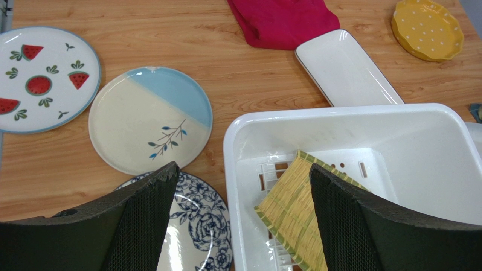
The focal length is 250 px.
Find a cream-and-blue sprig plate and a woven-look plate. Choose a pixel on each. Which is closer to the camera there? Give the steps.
Cream-and-blue sprig plate: at (147, 121), depth: about 43.3 cm
Woven-look plate: at (288, 209), depth: about 38.7 cm
Compare the depths: 38.7 < 43.3
Answer: woven-look plate
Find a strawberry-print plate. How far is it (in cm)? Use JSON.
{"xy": [42, 79], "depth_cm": 42.5}
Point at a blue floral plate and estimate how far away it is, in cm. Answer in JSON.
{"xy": [198, 220], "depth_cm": 39.1}
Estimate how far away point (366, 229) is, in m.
0.080
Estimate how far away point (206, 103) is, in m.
0.458
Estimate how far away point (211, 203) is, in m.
0.399
